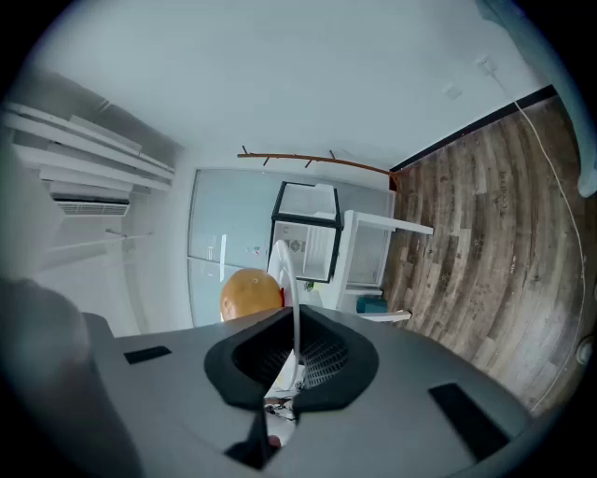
Need depth of the point at (x=296, y=175) from the camera. Measure in feet. Round it. Return JSON. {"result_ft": 5}
Please estimate how far the food at (x=249, y=293) lies from the point at (x=364, y=146). Measure in feet. Round it. Return JSON. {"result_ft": 5}
is the food at (x=249, y=293) further away than 0.2 ft from cam
Return JSON. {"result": true}
When you look at this picture and think about how far things are from the camera, which would you say is nearer, the point at (x=170, y=248) or the point at (x=340, y=138)? Return JSON. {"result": "point at (x=340, y=138)"}
Tell me the distance between the point at (x=296, y=175) and the point at (x=362, y=138). Measure in feet. Round it. Return JSON. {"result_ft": 2}
